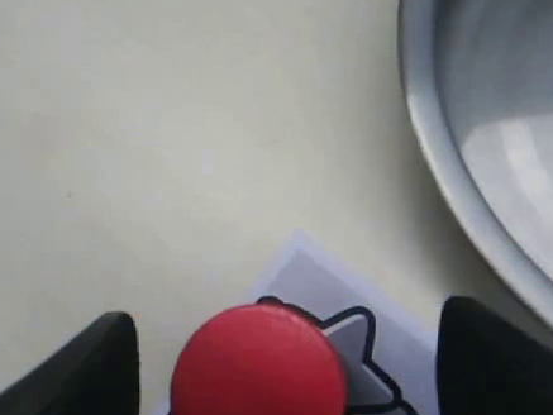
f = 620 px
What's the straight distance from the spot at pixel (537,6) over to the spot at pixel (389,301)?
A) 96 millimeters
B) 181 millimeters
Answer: A
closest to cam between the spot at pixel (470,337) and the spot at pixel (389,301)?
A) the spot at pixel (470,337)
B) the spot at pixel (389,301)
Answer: A
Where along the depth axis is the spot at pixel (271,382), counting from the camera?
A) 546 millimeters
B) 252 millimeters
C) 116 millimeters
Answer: C
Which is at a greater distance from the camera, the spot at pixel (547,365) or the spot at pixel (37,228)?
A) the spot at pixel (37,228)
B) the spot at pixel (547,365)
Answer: A
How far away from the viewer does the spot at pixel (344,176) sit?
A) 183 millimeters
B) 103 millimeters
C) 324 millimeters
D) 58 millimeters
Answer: A
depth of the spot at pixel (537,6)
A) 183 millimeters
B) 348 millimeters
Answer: A
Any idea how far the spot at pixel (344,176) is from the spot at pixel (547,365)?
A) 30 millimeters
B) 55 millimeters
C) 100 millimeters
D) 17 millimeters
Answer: C
